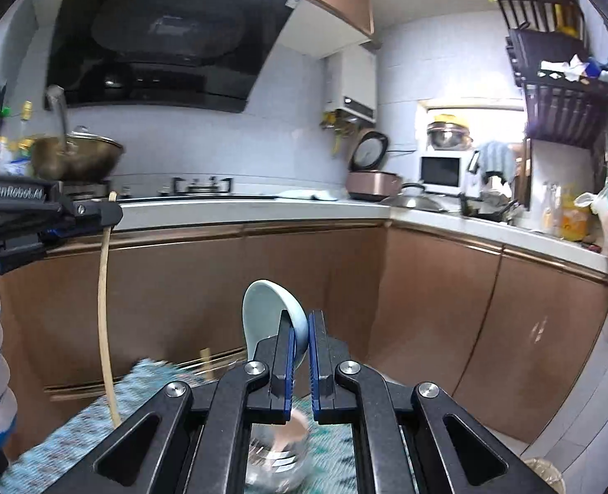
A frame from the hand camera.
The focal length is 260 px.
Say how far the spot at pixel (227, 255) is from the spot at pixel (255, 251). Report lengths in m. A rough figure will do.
0.07 m
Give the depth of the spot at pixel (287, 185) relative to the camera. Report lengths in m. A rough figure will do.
1.30 m
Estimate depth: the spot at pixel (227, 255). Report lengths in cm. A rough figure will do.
55 cm
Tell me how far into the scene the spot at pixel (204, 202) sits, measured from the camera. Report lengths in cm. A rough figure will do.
49 cm
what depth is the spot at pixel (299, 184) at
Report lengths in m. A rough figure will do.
1.35 m
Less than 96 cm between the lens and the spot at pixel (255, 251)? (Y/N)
Y
